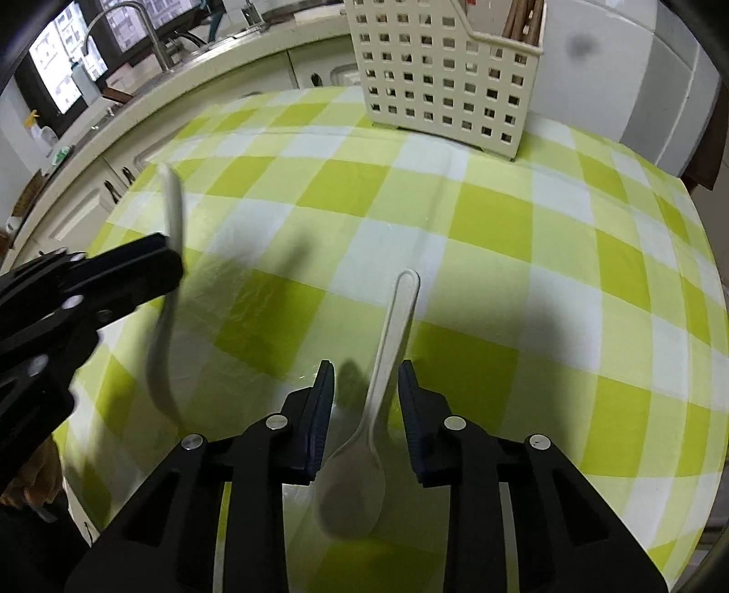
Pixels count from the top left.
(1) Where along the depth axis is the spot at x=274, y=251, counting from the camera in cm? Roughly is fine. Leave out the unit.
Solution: 18
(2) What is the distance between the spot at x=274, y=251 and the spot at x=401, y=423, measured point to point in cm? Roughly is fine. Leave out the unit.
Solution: 13
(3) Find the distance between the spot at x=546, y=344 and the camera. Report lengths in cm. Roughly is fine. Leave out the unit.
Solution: 13
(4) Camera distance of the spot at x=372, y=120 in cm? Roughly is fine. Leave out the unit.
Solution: 23
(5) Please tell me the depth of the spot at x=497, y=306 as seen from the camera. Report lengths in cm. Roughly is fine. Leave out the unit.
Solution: 14
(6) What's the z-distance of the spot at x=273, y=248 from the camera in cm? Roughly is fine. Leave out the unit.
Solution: 18
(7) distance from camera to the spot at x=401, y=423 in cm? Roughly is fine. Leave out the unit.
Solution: 13
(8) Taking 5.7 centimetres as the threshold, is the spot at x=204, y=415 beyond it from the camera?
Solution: yep
